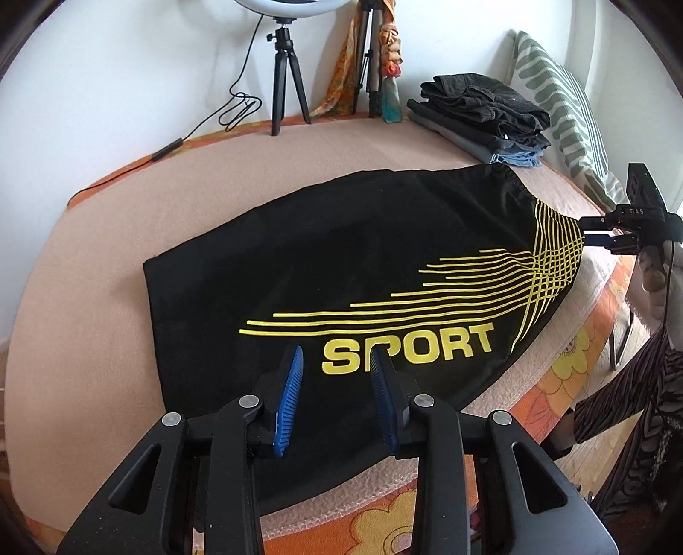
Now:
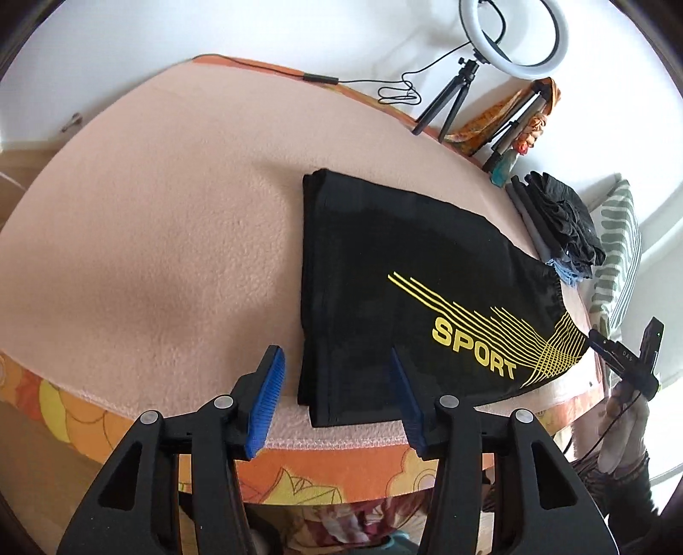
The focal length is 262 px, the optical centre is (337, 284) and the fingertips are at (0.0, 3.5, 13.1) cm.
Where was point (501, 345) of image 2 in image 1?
[456, 311]
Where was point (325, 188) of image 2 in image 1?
[151, 282]
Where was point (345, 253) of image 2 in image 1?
[188, 336]
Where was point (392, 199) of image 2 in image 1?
[231, 235]
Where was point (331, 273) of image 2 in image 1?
[179, 367]
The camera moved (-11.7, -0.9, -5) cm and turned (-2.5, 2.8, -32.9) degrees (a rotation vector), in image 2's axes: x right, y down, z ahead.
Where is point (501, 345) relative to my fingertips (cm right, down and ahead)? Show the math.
Same point in image 1: (456, 311)
Lens distortion: too large to triangulate
Depth by eye ≈ 23.2 cm
Right of the camera ≈ 17.4 cm
Down from the camera ≈ 6.5 cm
From the fingertips = (right, down, depth) − fingertips = (17.4, 6.5, 23.2) − (0.0, 3.5, 13.1) = (17.4, 3.0, 10.1) cm
Would closing now pinch that exact spot? no
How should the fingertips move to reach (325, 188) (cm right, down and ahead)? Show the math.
Same point in image 1: (151, 282)
Lens distortion: too large to triangulate
Depth by eye ≈ 22.5 cm
Right of the camera ≈ -1.0 cm
Down from the camera ≈ -8.6 cm
From the fingertips = (right, down, depth) − fingertips = (-1.0, -8.6, 22.5) − (0.0, 3.5, 13.1) = (-1.0, -12.1, 9.4) cm
Would closing now pinch that exact spot? no
